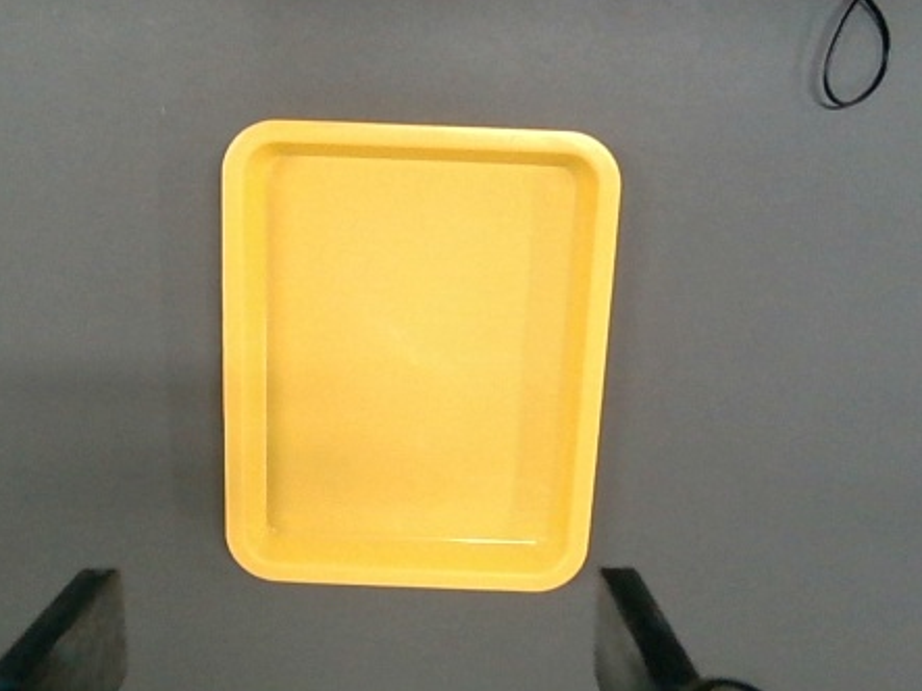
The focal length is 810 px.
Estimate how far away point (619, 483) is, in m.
0.60
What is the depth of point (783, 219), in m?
0.56
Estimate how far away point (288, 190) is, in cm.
56.3
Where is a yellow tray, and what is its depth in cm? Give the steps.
Position in the image: (421, 269)
Opposite edges: (405, 583), (423, 128)
Apparent size = sqrt((423 - 405)^2 + (583 - 128)^2) = 455 px
Real size: about 33.1 cm
Depth = focal length * real size / apparent size = 810 * 33.1 / 455 = 58.9 cm
